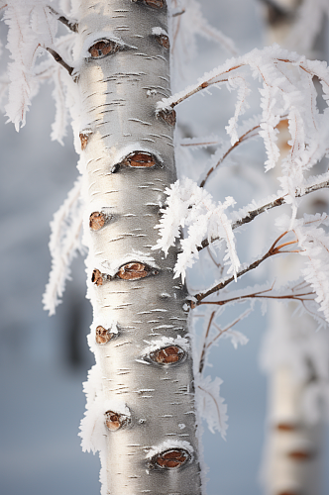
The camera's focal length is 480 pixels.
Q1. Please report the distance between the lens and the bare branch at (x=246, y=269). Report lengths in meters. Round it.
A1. 0.50

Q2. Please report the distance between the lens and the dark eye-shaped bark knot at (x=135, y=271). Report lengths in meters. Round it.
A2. 0.49

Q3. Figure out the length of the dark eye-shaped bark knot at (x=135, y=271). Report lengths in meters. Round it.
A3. 0.04

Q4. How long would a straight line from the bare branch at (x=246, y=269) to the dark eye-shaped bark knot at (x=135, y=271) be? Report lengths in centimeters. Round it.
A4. 11

